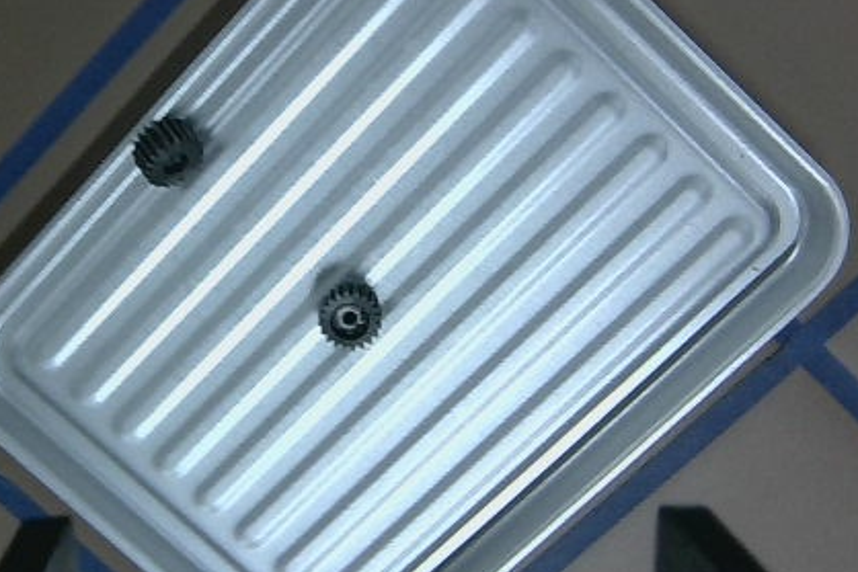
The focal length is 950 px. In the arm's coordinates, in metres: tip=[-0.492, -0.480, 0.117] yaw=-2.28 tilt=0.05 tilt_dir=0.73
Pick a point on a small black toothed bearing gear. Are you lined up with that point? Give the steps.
Small black toothed bearing gear: at (169, 148)
Where the gripper would land: (348, 318)
Gap right in the image ≈ -0.057 m
Gap up in the image ≈ 0.057 m
Image right, in the arm's axes = (cos(yaw), sin(yaw)) = (cos(-2.28), sin(-2.28)) = (-0.651, -0.759)
Image up, in the arm's axes = (-sin(yaw), cos(yaw)) = (0.759, -0.651)
Move = gap right × image right + gap up × image up = -0.057 × (-0.651, -0.759) + 0.057 × (0.759, -0.651) = (0.080, 0.006) m
Target = tip + move = (-0.492, -0.480) + (0.080, 0.006) = (-0.412, -0.474) m
Length of the move = √(0.080² + 0.006²) = 0.080 m
Lined up (within 0.02 m)? 0.080 ≥ 0.02, so no
